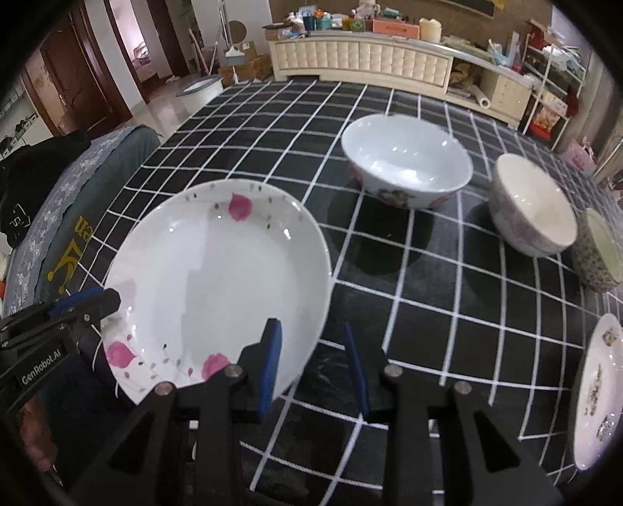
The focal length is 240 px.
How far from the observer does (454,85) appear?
1.02m

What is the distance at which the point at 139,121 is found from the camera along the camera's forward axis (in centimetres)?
154.6

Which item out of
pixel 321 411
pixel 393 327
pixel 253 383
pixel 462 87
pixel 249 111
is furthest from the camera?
pixel 462 87

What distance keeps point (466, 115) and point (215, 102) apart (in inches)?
18.87

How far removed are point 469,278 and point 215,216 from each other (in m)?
0.22

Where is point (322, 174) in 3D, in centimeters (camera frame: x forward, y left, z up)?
(23.5, -1.1, 9.3)

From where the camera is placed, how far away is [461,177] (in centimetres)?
15.7

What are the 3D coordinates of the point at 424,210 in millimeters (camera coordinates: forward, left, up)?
(204, -106, 51)

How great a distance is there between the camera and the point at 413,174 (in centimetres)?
20.5

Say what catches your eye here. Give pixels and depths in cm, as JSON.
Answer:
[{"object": "large bowl", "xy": [407, 167], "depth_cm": 20.6}]

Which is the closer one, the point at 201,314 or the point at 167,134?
the point at 201,314

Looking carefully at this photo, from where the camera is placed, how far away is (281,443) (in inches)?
4.98

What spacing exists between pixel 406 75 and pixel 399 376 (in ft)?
5.33

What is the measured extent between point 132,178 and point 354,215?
35.3cm

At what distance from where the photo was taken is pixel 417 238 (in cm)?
19.1

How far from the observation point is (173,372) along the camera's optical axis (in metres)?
0.14

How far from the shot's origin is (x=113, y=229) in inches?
9.34

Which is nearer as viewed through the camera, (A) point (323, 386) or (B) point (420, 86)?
(A) point (323, 386)
